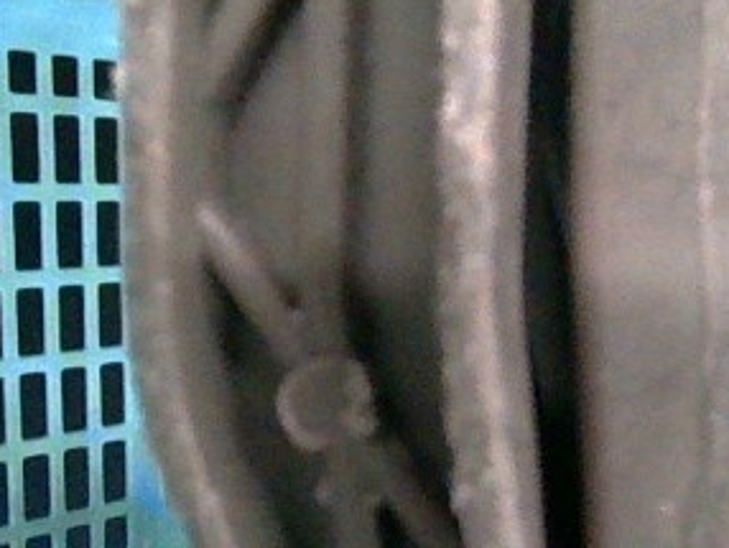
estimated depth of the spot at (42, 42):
32 cm
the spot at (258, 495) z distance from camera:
8 cm
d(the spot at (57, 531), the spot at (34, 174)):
11 cm
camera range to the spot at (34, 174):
32 cm
